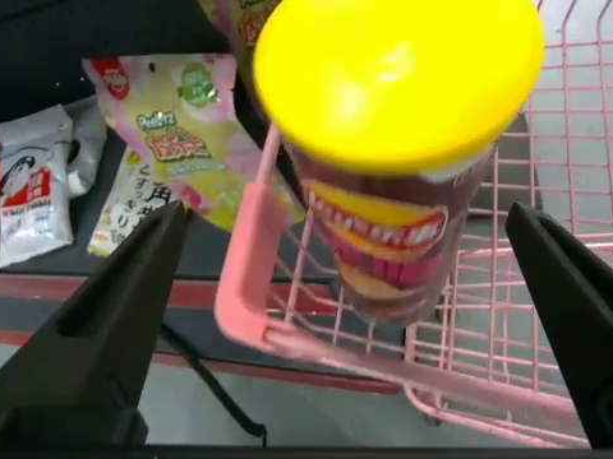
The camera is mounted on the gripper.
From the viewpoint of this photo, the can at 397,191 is 10.6 cm away.
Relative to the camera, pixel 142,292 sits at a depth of 9.3 cm.
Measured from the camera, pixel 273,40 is 10.9 cm away.
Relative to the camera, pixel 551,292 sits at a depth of 10.0 cm.
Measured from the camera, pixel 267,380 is 91.3 cm away.
